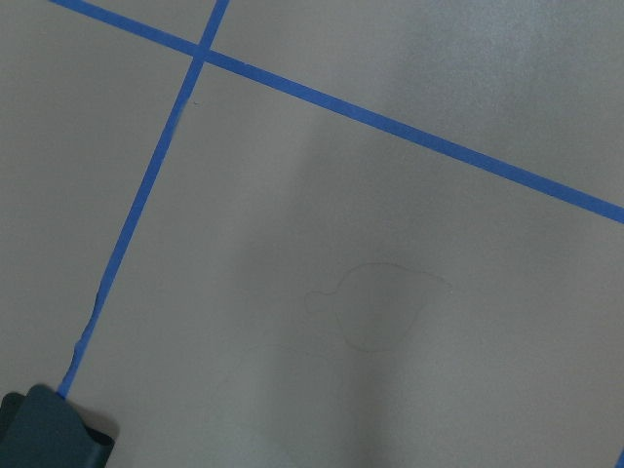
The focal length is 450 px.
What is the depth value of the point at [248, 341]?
Approximately 35.1 centimetres
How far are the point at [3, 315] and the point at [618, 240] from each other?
Approximately 48.7 centimetres
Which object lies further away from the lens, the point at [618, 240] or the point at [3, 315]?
The point at [3, 315]
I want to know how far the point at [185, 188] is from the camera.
Approximately 35.9 centimetres
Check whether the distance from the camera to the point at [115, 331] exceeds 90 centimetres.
No
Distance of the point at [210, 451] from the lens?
Approximately 35.6 centimetres
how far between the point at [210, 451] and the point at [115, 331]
Approximately 12.3 centimetres
